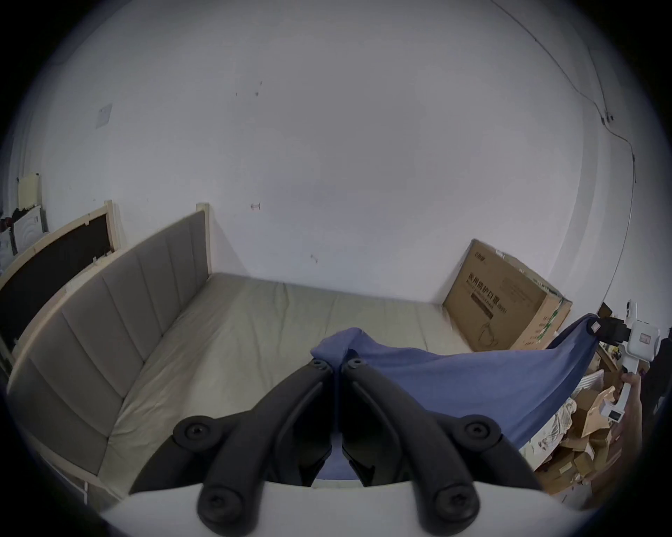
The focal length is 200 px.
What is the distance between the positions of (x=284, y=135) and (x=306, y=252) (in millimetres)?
586

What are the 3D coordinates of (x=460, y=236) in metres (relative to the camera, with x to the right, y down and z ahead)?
(0.730, -0.194, 1.020)

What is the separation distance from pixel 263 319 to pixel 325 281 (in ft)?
1.386

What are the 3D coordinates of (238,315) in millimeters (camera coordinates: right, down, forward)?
(-418, 196, 771)

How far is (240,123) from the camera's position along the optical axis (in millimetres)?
680

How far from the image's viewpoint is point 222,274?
1.000 meters

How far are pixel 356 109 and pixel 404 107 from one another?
0.232 metres

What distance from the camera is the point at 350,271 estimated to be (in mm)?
1082

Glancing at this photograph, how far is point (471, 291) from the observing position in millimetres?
1009

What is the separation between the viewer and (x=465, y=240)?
1.033m

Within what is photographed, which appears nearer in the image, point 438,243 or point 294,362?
point 294,362

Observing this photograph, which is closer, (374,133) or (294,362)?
(294,362)

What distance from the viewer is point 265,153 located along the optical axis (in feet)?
2.514

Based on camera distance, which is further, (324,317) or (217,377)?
(324,317)

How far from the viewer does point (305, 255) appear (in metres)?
1.021

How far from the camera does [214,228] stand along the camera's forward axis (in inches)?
35.68

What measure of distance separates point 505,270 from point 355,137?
97.9 centimetres

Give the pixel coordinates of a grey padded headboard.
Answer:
(110,326)
